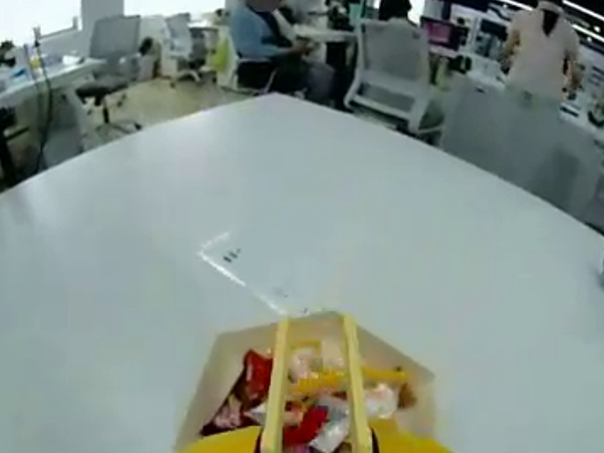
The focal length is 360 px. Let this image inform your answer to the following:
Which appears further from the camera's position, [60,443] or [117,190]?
[117,190]

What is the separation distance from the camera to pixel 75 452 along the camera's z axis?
21.1cm

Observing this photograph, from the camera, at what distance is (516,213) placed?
1.963 feet

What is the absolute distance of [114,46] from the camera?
7.452ft

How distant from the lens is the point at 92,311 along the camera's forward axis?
337 millimetres

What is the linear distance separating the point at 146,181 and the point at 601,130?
290.3 cm

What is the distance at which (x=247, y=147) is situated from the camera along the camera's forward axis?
27.25 inches

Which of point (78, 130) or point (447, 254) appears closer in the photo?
point (447, 254)

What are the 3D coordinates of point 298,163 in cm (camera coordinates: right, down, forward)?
(-0.7, -11.7, 65.3)

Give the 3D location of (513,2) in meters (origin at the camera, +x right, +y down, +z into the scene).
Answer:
(3.755, -4.260, 4.767)

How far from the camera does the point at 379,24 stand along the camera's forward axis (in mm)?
1627

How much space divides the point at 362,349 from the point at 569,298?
0.361m

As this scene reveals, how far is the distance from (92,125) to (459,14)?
6885mm

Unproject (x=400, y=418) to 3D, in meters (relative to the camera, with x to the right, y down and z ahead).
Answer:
(0.084, 0.165, 0.269)

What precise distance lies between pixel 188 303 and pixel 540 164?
862 millimetres

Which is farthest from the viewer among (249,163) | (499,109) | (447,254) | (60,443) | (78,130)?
(78,130)

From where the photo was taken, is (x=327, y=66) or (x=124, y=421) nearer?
(x=124, y=421)

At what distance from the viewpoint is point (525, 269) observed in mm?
464

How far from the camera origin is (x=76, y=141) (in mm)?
2266

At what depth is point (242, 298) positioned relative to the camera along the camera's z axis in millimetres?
377

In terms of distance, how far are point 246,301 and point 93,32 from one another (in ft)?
9.842

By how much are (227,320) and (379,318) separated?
16.2 centimetres

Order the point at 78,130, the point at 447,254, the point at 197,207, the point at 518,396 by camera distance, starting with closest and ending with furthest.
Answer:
1. the point at 518,396
2. the point at 447,254
3. the point at 197,207
4. the point at 78,130
